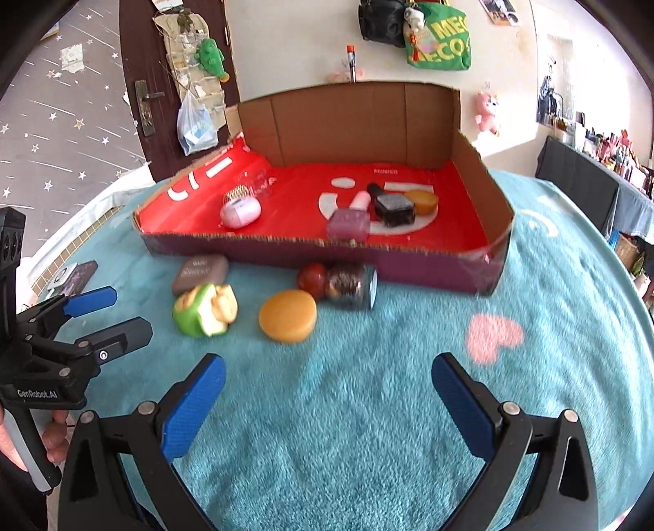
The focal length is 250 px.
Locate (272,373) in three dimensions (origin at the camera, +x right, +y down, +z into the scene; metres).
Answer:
(-0.033, 0.054, 0.143)

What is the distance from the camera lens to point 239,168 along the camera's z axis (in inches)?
14.21

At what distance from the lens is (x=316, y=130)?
0.345 metres

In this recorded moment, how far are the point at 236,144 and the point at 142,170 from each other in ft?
1.993

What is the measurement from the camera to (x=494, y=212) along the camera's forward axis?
0.477 feet

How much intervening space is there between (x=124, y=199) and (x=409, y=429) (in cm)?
94.5

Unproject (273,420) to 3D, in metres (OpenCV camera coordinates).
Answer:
(-0.030, 0.076, 0.121)

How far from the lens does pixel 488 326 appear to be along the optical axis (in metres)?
0.145

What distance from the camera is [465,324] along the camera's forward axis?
5.90 inches

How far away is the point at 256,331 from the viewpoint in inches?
6.55

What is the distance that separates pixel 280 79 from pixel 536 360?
1.583 m

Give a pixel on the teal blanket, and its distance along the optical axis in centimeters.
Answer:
(367, 429), 11.3 centimeters

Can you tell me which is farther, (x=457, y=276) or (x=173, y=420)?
(x=457, y=276)

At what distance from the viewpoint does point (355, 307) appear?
0.539 ft

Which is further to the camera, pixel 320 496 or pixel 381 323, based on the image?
pixel 381 323

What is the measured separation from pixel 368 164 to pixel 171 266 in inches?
12.47

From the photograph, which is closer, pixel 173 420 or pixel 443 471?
pixel 173 420

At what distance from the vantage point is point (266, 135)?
370 millimetres
